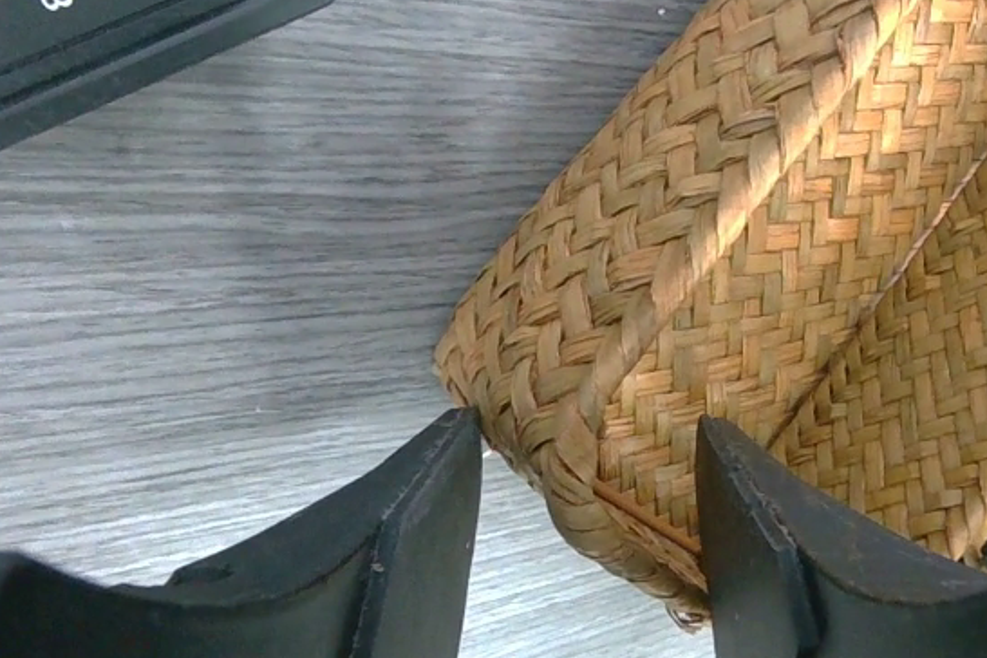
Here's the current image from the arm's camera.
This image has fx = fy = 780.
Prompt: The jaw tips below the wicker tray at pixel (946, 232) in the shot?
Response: Yes.

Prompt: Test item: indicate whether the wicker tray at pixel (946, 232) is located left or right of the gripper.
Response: Looks like right.

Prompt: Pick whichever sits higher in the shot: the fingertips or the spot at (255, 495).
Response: The fingertips are higher in the shot.

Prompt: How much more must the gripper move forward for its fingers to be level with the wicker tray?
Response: Roughly 6.4 cm ahead of the tips.

